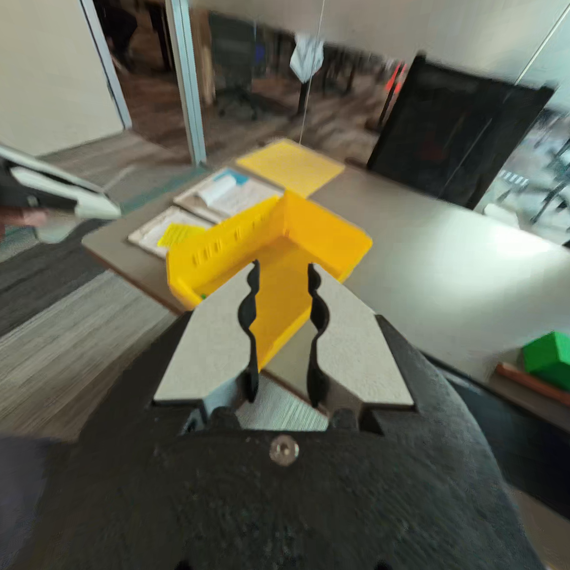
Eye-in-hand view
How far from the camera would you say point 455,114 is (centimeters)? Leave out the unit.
85.5
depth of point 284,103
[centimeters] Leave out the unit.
346.2
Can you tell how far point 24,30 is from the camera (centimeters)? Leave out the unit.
154.3
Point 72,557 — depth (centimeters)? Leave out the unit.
3.7
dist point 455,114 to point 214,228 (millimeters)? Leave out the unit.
1003
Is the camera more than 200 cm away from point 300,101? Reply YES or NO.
YES
